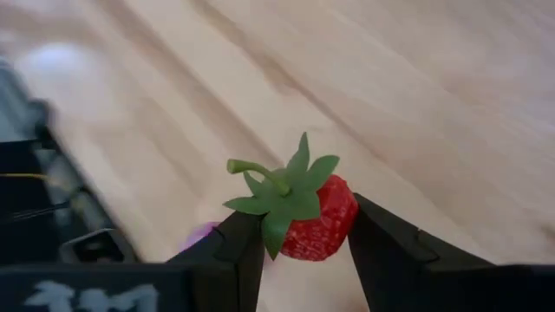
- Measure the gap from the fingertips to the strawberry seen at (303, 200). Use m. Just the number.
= 0.025
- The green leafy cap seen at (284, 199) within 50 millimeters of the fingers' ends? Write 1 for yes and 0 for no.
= 1
